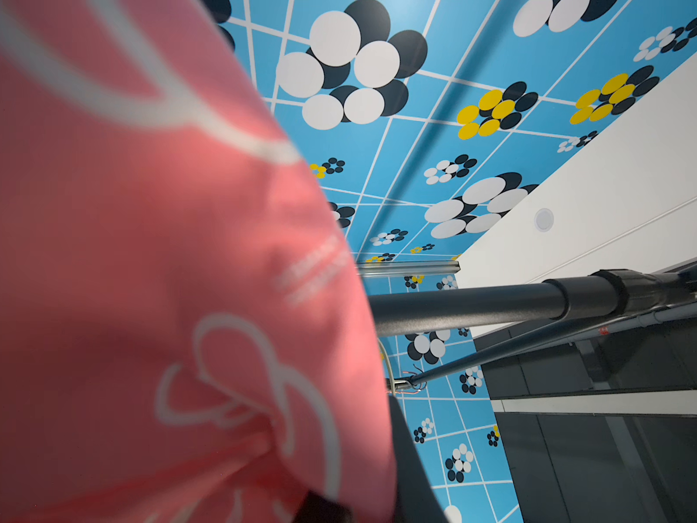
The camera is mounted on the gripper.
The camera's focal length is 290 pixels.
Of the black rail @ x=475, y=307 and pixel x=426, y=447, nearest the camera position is the black rail @ x=475, y=307.
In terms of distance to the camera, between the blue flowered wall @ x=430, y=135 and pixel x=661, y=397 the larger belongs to pixel x=661, y=397.
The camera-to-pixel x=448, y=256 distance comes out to 899 millimetres.
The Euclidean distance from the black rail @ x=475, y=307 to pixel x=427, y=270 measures 767 millimetres.
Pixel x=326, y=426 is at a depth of 71 millimetres.
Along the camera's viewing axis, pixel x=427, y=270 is 915 millimetres out.
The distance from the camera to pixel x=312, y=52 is 318 millimetres.
